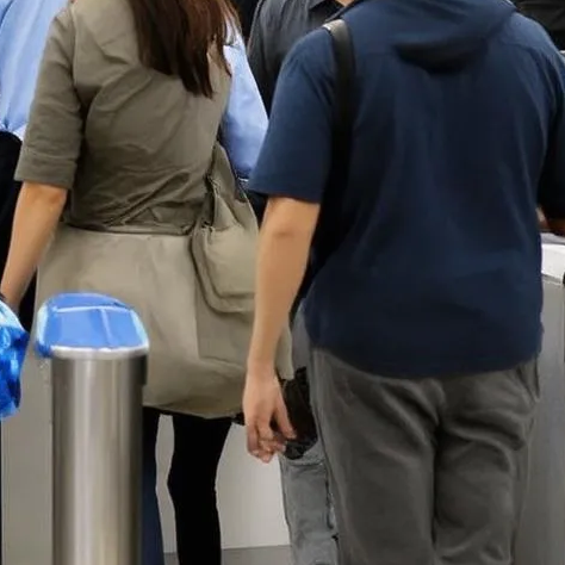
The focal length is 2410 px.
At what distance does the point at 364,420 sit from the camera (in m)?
3.43

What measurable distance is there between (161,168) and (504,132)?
0.98m

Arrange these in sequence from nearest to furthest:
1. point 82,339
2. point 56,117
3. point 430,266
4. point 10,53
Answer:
1. point 82,339
2. point 430,266
3. point 56,117
4. point 10,53

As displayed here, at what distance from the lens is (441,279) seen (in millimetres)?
3385

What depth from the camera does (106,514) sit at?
2837 millimetres

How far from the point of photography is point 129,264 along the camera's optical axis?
4.23 meters

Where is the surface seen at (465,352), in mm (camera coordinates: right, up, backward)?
(257, -98, -3397)

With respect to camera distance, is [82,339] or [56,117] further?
[56,117]

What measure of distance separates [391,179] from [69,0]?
3.47 feet

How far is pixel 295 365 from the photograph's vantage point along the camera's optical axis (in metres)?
4.64

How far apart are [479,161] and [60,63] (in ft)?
3.41

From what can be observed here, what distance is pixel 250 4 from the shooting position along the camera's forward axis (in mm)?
5944

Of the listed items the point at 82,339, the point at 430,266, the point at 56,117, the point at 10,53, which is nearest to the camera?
the point at 82,339

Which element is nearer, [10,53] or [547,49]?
[547,49]

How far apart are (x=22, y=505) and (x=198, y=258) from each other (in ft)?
2.23

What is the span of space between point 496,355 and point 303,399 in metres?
0.54

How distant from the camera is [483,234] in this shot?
11.2ft

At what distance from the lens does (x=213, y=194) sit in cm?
432

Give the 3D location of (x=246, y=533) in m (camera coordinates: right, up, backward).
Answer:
(-0.08, -0.55, -5.28)

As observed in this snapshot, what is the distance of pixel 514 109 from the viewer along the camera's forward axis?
3.42 m

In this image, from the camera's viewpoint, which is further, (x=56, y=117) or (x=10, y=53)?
(x=10, y=53)

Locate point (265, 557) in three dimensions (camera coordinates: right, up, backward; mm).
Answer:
(-37, -600, -5303)

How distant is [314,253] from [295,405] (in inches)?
15.9
